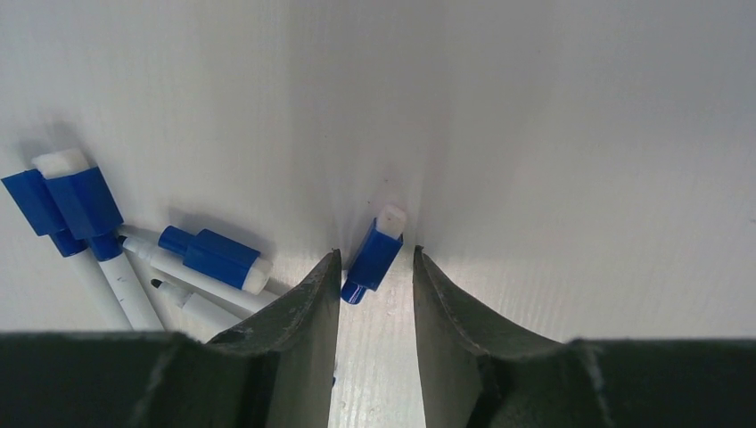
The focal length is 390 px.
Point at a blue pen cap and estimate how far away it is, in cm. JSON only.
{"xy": [24, 185], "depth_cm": 13.2}
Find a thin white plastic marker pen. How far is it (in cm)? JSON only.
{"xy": [74, 180], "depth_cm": 13.3}
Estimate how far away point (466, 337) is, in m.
0.071
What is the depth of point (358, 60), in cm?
12.6
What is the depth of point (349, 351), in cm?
16.9
